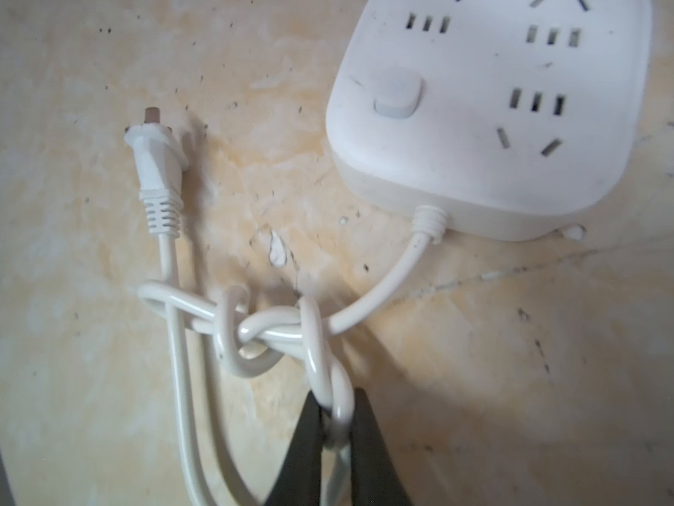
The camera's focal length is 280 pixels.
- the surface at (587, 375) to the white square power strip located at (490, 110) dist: 8.9 centimeters
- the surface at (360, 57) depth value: 10.1 centimeters
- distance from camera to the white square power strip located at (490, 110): 9.0 centimeters
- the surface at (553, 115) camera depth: 8.7 centimeters
